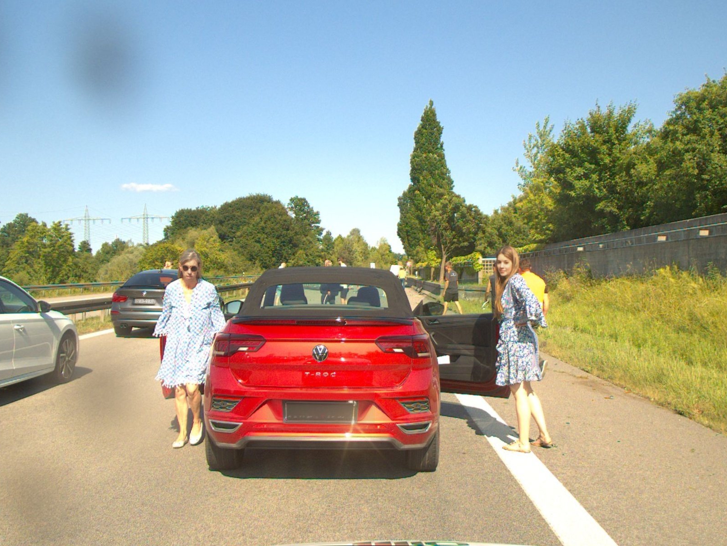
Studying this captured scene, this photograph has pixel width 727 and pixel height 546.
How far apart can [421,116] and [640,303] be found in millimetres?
46408

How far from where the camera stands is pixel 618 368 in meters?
10.9

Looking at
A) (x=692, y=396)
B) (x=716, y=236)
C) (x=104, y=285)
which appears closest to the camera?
(x=692, y=396)

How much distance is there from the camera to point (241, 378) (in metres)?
5.09

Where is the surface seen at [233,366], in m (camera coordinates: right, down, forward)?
(-0.90, 0.62, 5.11)

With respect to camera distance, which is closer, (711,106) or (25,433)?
(25,433)

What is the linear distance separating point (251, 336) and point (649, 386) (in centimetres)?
653

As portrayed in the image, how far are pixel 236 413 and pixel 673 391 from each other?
628 cm

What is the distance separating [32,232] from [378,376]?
70742 millimetres

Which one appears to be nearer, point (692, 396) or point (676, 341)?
point (692, 396)

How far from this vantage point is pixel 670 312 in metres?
16.7

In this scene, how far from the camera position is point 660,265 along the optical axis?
832 inches

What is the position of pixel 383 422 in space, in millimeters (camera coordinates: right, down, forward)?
(136, 972, 5013)

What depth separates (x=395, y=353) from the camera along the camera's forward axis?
5.11 metres

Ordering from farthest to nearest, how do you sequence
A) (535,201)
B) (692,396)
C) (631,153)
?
(535,201) → (631,153) → (692,396)

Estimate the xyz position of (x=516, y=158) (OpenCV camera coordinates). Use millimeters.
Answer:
(8765, -6279, 41962)

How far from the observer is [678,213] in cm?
2362

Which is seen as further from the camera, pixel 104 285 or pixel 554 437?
pixel 104 285

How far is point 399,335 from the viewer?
510 cm

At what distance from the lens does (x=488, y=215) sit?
5287cm

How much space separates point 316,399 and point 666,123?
19.1 metres

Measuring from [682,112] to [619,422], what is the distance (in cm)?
1625

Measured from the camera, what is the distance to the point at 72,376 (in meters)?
9.96
